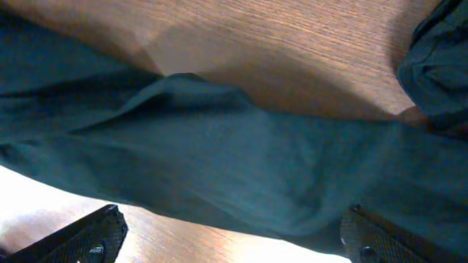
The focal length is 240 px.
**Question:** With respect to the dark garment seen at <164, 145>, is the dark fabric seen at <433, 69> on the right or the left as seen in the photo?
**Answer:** right

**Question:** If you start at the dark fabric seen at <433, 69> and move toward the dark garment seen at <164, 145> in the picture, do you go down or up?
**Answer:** down

